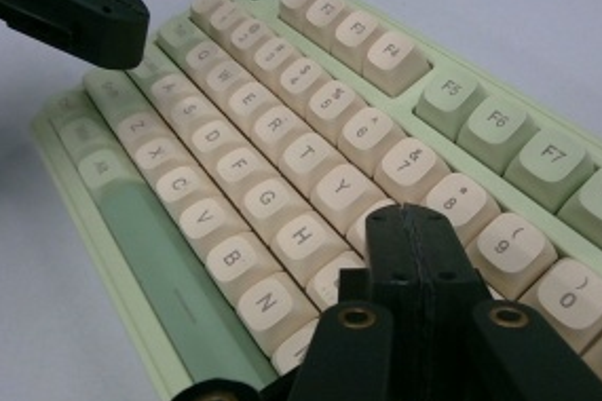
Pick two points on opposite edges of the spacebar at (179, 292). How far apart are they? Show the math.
Physical size ~ 1.7 cm
Edges: (154, 310), (205, 275)
Size in the image = sqrt((205 - 154)**2 + (310 - 275)**2) = 62 px
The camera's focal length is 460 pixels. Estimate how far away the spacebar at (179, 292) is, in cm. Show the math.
Distance = focal length * physical size / size in the image = 460 * 1.7 / 62 = 12.6 cm
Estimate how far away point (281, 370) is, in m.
0.114
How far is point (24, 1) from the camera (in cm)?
13.9
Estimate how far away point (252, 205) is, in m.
0.142
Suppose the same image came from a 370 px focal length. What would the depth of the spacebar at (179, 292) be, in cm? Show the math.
Distance = focal length * physical size / size in the image = 370 * 1.7 / 62 = 10.1 cm
